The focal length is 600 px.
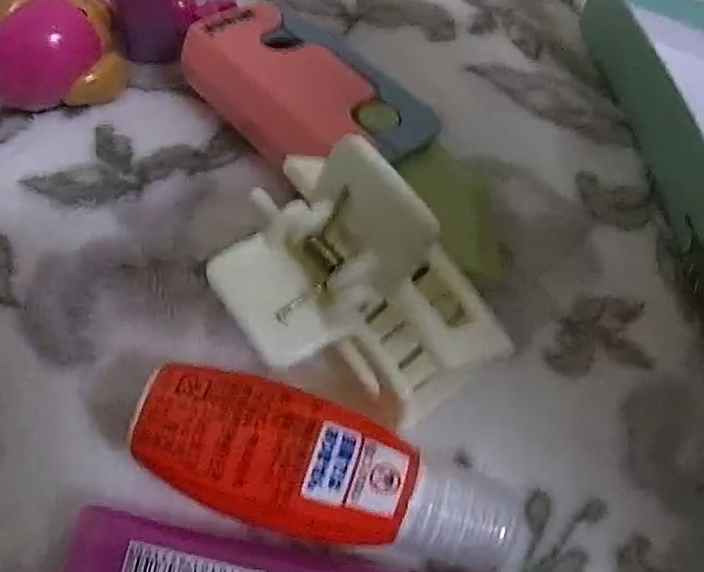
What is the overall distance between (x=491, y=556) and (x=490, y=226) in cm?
7.8

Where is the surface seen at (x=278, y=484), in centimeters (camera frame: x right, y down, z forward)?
(-1.2, 3.4, 10.0)

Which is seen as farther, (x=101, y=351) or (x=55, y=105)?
(x=55, y=105)

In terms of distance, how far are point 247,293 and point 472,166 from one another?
0.306ft

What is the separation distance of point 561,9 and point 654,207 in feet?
0.33

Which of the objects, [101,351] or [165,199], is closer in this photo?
[101,351]

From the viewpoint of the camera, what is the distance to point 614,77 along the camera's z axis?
19.2 centimetres

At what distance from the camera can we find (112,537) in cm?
9.8

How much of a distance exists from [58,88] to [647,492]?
186mm

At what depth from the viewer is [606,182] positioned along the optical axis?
0.568 ft

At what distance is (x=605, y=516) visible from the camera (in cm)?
12.3

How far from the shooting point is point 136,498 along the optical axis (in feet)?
0.37

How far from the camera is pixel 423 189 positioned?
0.14 meters

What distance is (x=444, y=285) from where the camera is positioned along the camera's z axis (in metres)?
0.12

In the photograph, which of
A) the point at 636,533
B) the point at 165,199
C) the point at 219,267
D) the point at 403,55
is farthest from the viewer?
the point at 403,55

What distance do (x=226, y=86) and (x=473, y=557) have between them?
12.6 cm

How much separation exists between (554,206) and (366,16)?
9.3cm

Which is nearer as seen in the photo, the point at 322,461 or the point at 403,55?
the point at 322,461

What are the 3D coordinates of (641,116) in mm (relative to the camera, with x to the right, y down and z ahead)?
(96, -60, 178)

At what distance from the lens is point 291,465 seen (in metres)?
0.10

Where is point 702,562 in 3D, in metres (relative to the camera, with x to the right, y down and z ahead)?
(0.091, 0.060, 0.120)

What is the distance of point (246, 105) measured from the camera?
0.487 ft

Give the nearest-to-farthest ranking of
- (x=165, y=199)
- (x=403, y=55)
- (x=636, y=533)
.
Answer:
(x=636, y=533) → (x=165, y=199) → (x=403, y=55)
